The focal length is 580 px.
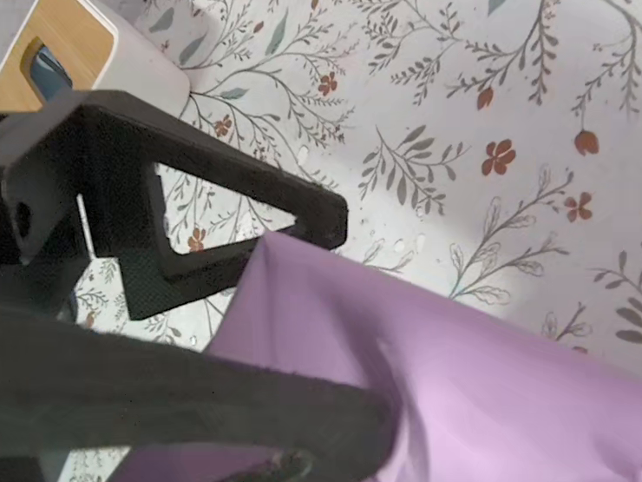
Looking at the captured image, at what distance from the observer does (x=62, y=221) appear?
16.2cm

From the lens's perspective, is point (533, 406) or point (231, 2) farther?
point (231, 2)

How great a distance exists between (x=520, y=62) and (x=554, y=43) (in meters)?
0.016

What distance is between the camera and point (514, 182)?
249 millimetres

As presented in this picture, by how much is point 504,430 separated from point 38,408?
2.61 inches

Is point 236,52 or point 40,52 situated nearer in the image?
point 236,52

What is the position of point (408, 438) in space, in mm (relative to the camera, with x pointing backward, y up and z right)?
(-101, -33, 16)

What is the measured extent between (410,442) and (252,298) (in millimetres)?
54

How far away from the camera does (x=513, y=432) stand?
87 mm

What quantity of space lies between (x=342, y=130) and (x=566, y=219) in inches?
5.56

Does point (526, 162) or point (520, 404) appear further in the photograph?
point (526, 162)

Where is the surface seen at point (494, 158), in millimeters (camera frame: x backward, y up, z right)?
(-259, 35, 80)

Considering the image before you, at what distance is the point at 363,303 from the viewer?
117 millimetres

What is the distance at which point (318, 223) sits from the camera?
0.588 feet

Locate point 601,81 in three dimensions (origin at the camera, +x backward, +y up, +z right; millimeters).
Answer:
(-236, 63, 119)

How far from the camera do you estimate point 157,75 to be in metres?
0.423

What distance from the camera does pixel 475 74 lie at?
27.9 centimetres

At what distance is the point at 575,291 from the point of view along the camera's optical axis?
0.711ft

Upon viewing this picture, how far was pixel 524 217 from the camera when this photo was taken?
241 mm

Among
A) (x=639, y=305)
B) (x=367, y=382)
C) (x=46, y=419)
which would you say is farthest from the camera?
(x=639, y=305)

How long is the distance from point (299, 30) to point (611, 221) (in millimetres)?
237

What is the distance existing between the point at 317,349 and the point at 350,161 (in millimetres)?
206

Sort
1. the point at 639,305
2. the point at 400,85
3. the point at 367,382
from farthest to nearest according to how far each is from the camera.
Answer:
the point at 400,85
the point at 639,305
the point at 367,382
